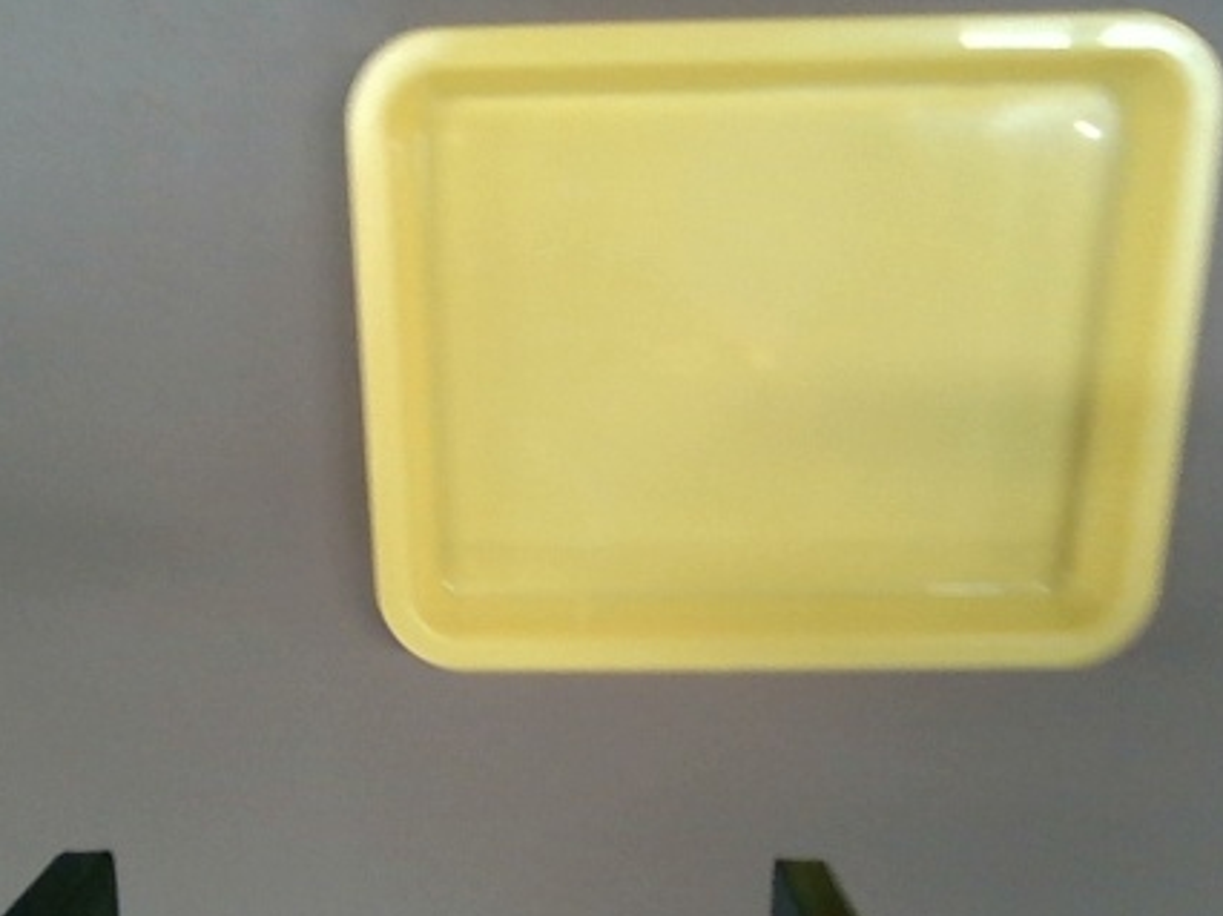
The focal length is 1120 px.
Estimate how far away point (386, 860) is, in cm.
54.6
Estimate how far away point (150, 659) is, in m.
0.52
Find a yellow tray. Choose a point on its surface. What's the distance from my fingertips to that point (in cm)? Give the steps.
Where the fingertips would meet: pixel (456, 883), depth ≈ 16.4 cm
Yellow tray: pixel (782, 44), depth ≈ 41.9 cm
Forward = object depth - fingertip depth = 41.9 - 16.4 = 25.5 cm
Right of the fingertips ≈ 10.6 cm
Down from the fingertips ≈ -22.4 cm
Straight-line distance = sqrt(forward^2 + right^2 + down^2) = sqrt(25.5^2 + 10.6^2 + (-22.4)^2) = 35.6 cm
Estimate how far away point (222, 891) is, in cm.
55.5
